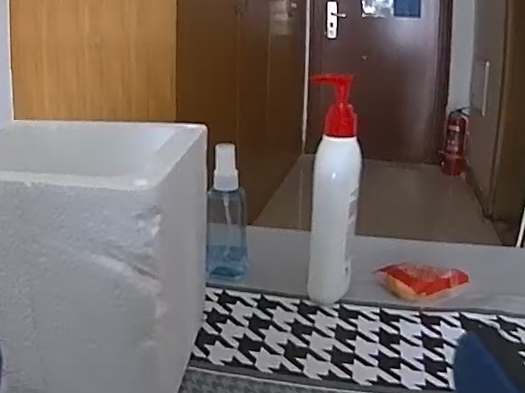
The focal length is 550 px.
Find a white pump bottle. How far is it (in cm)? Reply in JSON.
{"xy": [333, 223], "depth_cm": 45.5}
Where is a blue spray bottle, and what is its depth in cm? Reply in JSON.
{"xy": [228, 215], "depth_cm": 51.5}
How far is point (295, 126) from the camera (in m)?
3.651
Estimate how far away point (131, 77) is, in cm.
158.6
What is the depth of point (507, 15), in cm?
250.0
